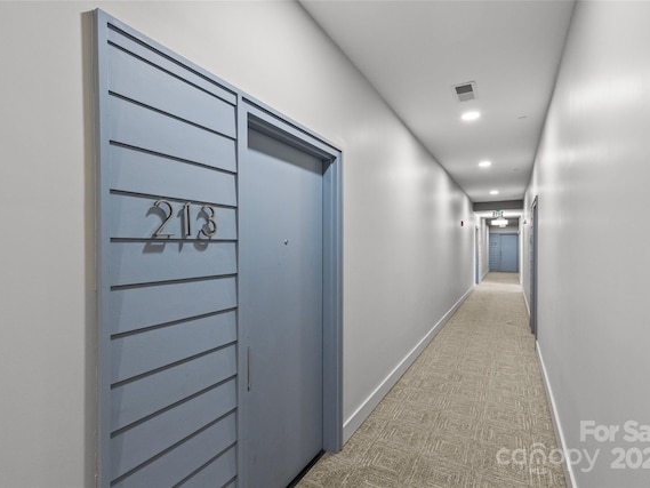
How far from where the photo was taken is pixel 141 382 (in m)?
1.08

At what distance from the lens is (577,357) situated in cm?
181

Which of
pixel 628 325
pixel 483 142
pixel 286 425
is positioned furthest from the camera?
pixel 483 142

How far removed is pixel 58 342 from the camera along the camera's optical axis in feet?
2.95

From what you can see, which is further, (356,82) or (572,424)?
(356,82)

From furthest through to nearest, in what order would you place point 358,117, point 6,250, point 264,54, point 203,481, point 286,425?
1. point 358,117
2. point 286,425
3. point 264,54
4. point 203,481
5. point 6,250

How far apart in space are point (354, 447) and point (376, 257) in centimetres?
139

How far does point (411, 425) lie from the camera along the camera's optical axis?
2578mm

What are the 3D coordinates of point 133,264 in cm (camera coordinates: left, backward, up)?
(58, -105, -6)

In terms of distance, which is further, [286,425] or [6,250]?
[286,425]

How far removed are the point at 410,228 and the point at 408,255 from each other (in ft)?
1.06

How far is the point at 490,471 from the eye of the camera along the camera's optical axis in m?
2.06

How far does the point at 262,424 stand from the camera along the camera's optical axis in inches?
69.0

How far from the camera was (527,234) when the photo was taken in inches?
315

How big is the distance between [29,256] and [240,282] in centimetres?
71

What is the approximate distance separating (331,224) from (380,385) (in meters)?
1.62

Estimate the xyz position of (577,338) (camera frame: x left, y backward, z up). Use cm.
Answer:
(-134, -180, -50)

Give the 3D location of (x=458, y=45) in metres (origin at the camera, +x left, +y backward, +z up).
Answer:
(-0.88, -2.25, 1.31)

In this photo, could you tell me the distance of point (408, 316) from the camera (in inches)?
149

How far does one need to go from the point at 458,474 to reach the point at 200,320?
1.83 metres

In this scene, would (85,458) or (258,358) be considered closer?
(85,458)

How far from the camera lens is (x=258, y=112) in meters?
1.56

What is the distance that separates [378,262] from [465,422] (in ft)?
4.57
